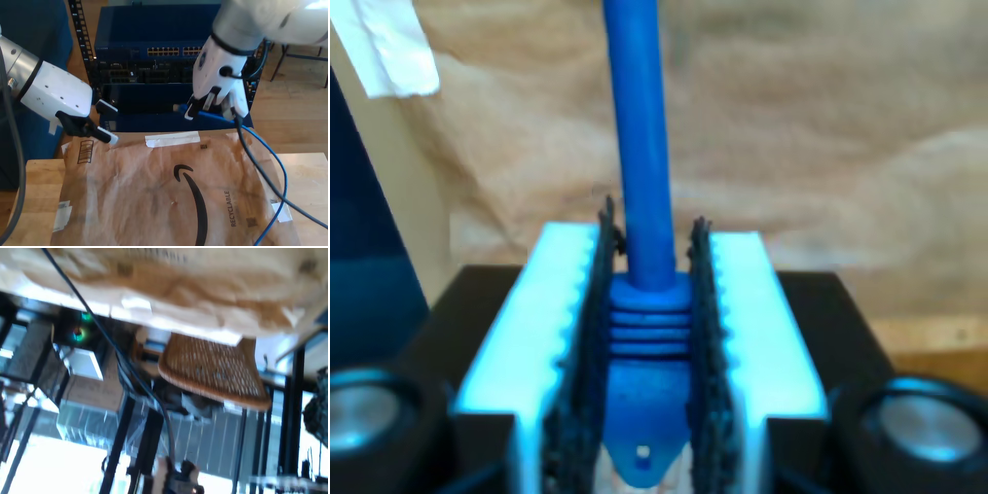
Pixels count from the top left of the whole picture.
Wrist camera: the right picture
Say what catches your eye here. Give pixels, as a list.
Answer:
- cable (638, 154)

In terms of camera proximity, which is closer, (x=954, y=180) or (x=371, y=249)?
(x=954, y=180)

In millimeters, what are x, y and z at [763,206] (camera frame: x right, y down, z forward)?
(65, -26, 419)

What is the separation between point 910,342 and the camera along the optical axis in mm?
497

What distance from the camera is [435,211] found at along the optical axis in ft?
1.395

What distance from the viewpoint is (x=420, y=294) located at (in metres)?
0.539

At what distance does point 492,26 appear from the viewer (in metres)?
0.349

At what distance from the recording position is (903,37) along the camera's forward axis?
352mm

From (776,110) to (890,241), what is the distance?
5.02 inches

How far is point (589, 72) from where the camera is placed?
14.54 inches

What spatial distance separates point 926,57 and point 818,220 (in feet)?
0.393

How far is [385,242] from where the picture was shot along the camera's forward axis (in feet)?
1.651

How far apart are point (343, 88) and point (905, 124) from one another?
33.9 centimetres

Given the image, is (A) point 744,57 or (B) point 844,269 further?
(B) point 844,269

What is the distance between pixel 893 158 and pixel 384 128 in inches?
12.52

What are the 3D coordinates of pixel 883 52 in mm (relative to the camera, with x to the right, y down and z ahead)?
(123, -109, 358)

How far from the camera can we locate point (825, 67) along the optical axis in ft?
1.194
